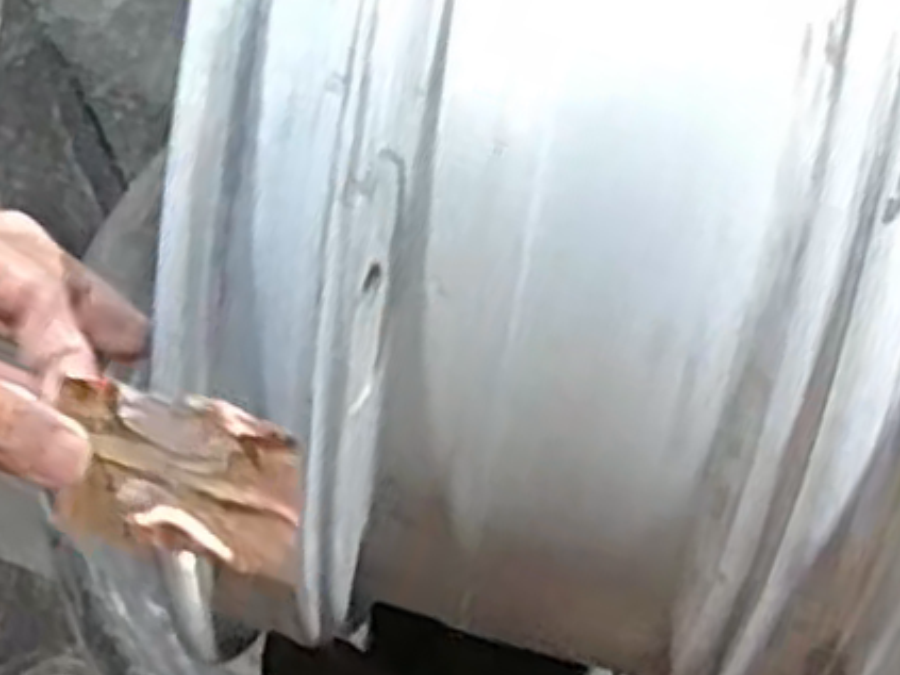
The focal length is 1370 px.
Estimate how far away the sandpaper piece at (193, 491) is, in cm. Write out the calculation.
Opposite edges: (54, 403), (298, 453)
Physical size ~ 6.6 cm
Size in the image = sqrt((298 - 54)**2 + (453 - 403)**2) = 249 px
Distance from the camera = focal length * physical size / size in the image = 1370 * 6.6 / 249 = 36.3 cm
